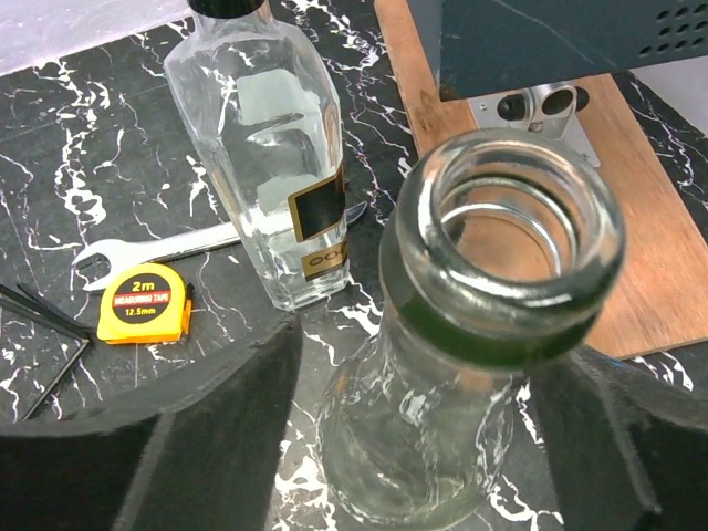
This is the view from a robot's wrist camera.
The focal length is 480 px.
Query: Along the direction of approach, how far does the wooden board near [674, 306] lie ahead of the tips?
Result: Approx. 137 mm.
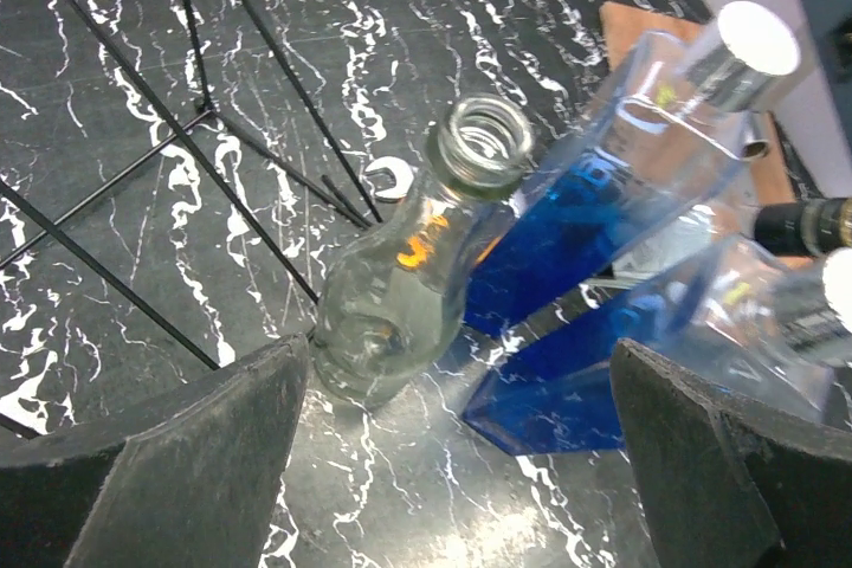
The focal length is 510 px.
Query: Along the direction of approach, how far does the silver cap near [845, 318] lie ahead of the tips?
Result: Approx. 6 mm.
